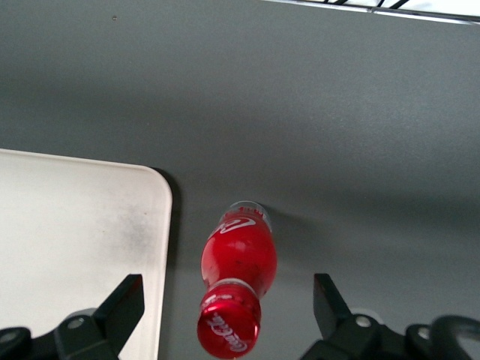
how much to nudge the hand left or right for the bottle at pixel 238,263
(Unit: m) Answer: 0.007 m right
vertical gripper-frame offset to the bottle at pixel 238,263 in m? Answer: 0.008 m up
